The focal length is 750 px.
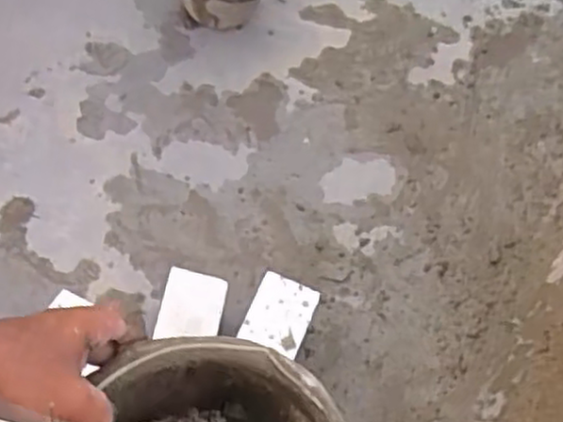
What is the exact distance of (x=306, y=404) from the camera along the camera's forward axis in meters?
0.539

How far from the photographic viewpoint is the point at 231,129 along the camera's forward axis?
5.011 feet

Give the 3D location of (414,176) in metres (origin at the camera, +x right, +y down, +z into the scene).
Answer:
(0.268, -0.068, 1.547)

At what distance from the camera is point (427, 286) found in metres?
1.454

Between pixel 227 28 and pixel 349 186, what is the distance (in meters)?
0.431

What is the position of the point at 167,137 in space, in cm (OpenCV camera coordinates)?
(-23.1, -14.7, 150.6)

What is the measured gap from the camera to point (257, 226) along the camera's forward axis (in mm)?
1459

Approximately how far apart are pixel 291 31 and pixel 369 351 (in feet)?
2.355

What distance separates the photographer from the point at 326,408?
0.538 metres

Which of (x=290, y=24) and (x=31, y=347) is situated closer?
(x=31, y=347)

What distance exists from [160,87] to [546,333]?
87.8 centimetres

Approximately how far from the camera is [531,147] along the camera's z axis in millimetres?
1599

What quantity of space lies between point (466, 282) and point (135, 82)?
78.1 centimetres

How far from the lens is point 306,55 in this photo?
64.44 inches

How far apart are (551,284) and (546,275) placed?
35 mm

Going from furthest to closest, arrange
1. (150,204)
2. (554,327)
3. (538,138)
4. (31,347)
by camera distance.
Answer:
(538,138) → (150,204) → (554,327) → (31,347)

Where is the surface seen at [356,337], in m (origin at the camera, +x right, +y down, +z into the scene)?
(0.138, 0.236, 1.382)

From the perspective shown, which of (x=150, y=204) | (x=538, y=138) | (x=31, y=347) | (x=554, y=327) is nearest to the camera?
(x=31, y=347)

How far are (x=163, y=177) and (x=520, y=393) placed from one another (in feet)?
2.504

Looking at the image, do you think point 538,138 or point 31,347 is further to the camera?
point 538,138

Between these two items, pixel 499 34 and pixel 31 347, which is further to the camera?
pixel 499 34

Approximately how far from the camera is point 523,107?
163.8cm

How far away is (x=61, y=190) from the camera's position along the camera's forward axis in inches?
56.45
